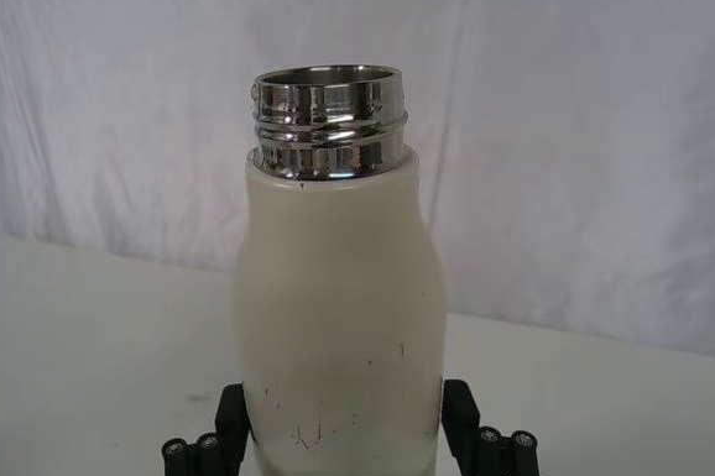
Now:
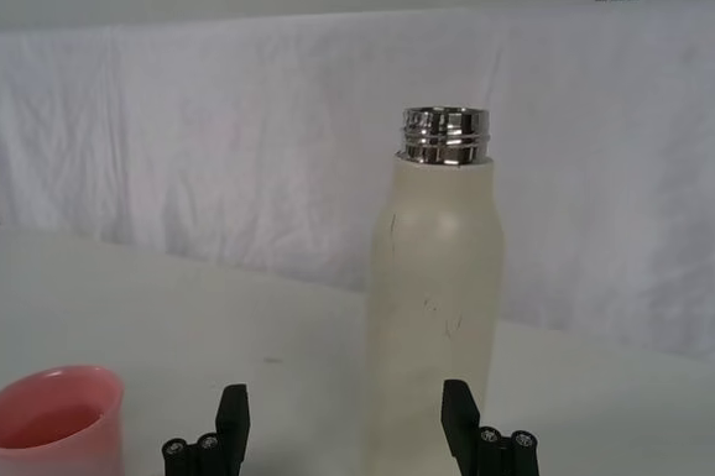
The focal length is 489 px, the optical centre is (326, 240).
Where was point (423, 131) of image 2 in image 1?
[287, 119]
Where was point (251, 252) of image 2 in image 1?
[197, 241]
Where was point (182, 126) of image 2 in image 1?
[100, 97]
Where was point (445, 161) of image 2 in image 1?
[330, 173]
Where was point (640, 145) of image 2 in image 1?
[657, 90]
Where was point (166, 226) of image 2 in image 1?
[100, 215]
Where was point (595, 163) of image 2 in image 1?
[598, 118]
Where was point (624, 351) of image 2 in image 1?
[637, 356]
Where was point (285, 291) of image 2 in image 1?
[227, 293]
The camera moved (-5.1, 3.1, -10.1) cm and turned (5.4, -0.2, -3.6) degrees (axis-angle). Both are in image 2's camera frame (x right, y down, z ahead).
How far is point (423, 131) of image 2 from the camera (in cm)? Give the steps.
Same point in image 1: (287, 119)
Lens distortion: small
Without the rotation = (287, 119) rotated by (-5.4, 0.2, 3.6) degrees = (296, 165)
Disparity in x = 296 − 423 = -127 px
Pixels from centre = 296 − 326 = -30 px
Depth = (focal length × move right − pixels from centre × move ahead) / disparity = (489 × (-5.1) − (-30) × (-10.1)) / (-127) = (-2493.9 − 303) / (-127) = -2796.9 / (-127) = 22.0 cm
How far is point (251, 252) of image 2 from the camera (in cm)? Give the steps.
Same point in image 1: (197, 241)
Lens distortion: small
Without the rotation = (197, 241) rotated by (-5.4, 0.2, 3.6) degrees = (197, 279)
Disparity in x = 197 − 251 = -54 px
Pixels from centre = 197 − 326 = -129 px
Depth = (focal length × move right − pixels from centre × move ahead) / disparity = (489 × (-5.1) − (-129) × (-10.1)) / (-54) = (-2493.9 − 1302.9) / (-54) = -3796.8 / (-54) = 70.3 cm
